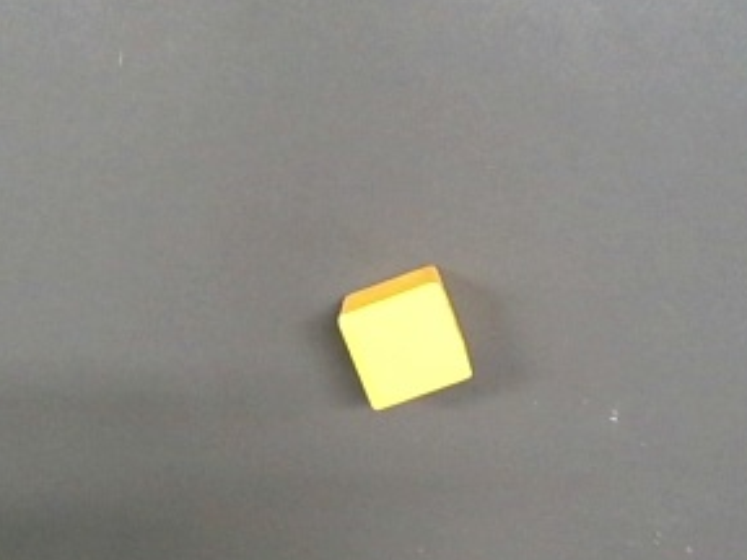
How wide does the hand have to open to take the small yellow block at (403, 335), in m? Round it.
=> 0.05 meters
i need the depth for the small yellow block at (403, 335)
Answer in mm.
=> 472 millimeters
